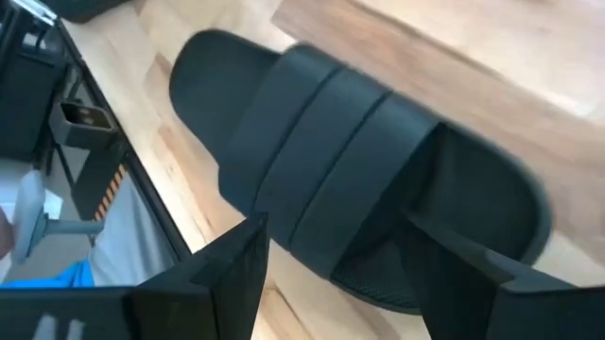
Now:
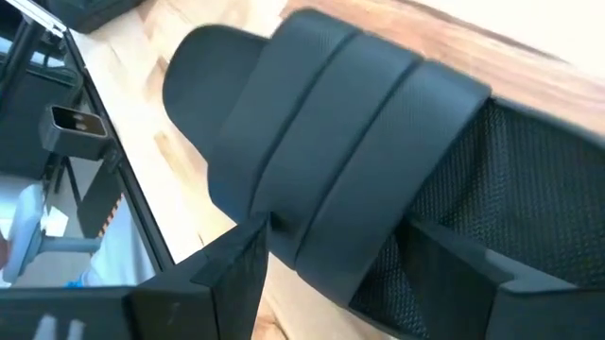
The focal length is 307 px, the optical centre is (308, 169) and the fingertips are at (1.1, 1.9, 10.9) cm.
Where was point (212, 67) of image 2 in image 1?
[213, 72]
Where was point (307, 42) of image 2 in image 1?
[301, 74]
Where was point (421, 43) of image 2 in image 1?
[393, 56]
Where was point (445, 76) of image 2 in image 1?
[406, 108]
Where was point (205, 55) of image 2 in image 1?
[206, 60]
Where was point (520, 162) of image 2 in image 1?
[463, 172]
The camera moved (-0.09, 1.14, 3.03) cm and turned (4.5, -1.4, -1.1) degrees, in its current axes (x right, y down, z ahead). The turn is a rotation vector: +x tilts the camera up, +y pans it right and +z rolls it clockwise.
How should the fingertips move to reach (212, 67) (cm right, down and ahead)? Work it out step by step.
Match in image 1: (213, 72)
Lens distortion: small
Without the rotation = (213, 72) rotated by (-4.5, 1.4, 1.1) degrees = (225, 97)
Parallax in y = 97 - 67 = 30 px
Pixels from centre = 97 - 169 = -72 px
Depth = (focal length × move down - pixels from centre × move ahead) / parallax = (307 × 1.14 - (-72) × 3.03) / 30 = (349.98 - (-218.16)) / 30 = 568.14 / 30 = 18.9 cm
Right of the camera ≈ -6.0 cm
Down from the camera ≈ -6.4 cm
From the fingertips = (right, down, depth) - fingertips = (-6.0, -6.4, 18.9) - (1.1, 1.9, 10.9) = (-7.1, -8.3, 8.0) cm
If I closed now, would that point be between the fingertips? no
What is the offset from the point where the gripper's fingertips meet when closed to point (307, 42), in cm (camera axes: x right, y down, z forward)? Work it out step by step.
Match in image 1: (301, 74)
Lens distortion: small
Without the rotation = (301, 74) rotated by (-4.5, 1.4, 1.1) degrees = (310, 100)
Parallax in y = 100 - 42 = 58 px
Pixels from centre = 100 - 169 = -69 px
Depth = (focal length × move down - pixels from centre × move ahead) / parallax = (307 × 1.14 - (-69) × 3.03) / 58 = (349.98 - (-209.07)) / 58 = 559.05 / 58 = 9.6 cm
Right of the camera = (x - centre x) × depth / focal length = (307 - 308) × 9.6 / 307 = 0.0 cm
Down from the camera = (y - centre y) × depth / focal length = (42 - 169) × 9.6 / 307 = -4.0 cm
From the fingertips = (right, down, depth) - fingertips = (0.0, -4.0, 9.6) - (1.1, 1.9, 10.9) = (-1.1, -5.9, -1.3) cm
If I closed now, would that point be between the fingertips? no
